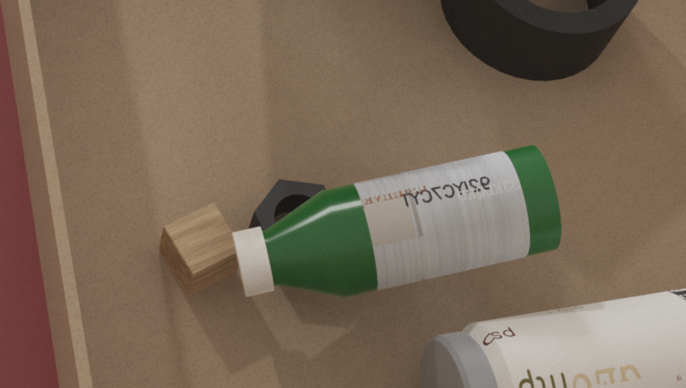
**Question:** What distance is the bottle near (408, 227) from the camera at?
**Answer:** ~22.6 inches

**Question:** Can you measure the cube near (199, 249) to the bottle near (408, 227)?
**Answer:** ~3.9 inches

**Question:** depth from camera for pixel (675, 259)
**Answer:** ~26.9 inches

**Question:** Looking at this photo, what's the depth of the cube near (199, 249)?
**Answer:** ~23.6 inches

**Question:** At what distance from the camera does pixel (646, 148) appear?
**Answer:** ~28.0 inches

